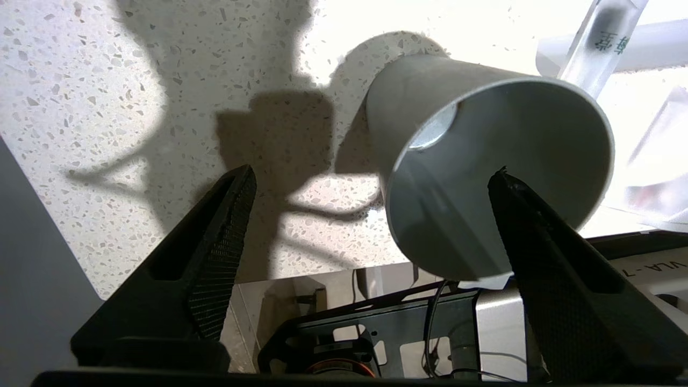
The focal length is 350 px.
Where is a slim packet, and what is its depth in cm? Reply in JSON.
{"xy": [604, 41], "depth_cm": 19.1}
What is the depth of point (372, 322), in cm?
36.4
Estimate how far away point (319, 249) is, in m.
0.263
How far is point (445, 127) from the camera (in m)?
0.214
